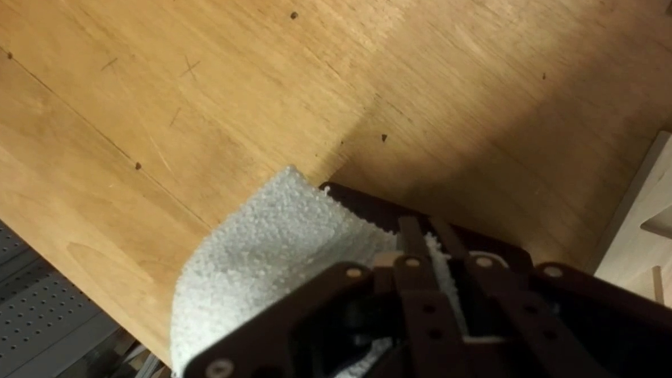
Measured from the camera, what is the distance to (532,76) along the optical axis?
0.224 meters

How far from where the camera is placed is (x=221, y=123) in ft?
0.958

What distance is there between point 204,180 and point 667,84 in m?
0.288

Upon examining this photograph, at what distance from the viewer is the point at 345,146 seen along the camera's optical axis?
26.9cm

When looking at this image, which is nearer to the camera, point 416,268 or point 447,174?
point 416,268

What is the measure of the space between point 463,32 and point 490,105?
0.142 feet

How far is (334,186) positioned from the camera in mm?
276

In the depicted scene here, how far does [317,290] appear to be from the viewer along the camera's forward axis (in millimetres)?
112

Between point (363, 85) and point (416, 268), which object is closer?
point (416, 268)

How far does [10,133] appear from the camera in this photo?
0.356 meters

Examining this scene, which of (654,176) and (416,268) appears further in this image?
(654,176)

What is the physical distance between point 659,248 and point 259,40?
0.259m

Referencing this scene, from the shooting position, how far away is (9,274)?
90.1 cm

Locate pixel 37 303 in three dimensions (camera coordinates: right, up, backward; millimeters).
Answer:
(-638, -246, -914)

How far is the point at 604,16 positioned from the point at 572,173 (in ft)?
0.271

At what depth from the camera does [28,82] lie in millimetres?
334

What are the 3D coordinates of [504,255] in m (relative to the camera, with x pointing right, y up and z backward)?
(0.101, -0.040, -0.246)
